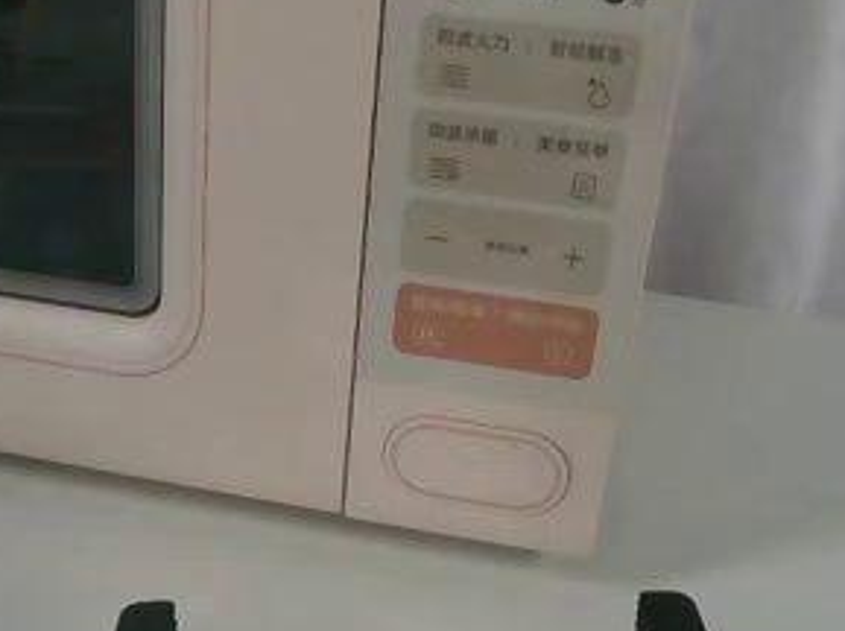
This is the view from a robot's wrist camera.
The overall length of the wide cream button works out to 5.8 centimetres.
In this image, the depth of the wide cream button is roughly 35.7 centimetres.
